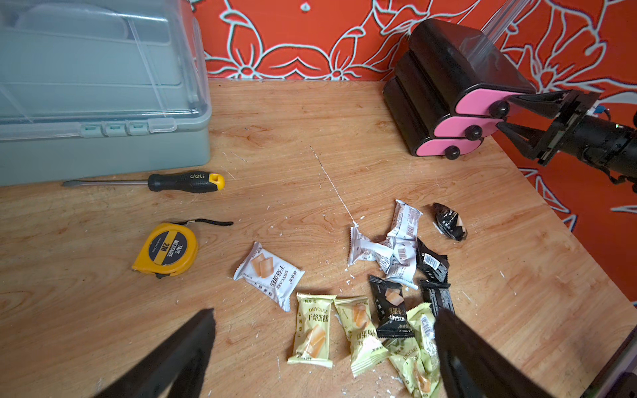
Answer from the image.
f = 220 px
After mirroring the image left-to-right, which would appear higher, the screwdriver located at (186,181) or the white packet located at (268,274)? the screwdriver
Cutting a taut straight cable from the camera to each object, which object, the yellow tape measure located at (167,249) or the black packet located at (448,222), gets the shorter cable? the yellow tape measure
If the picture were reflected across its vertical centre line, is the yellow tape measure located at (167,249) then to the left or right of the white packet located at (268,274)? right
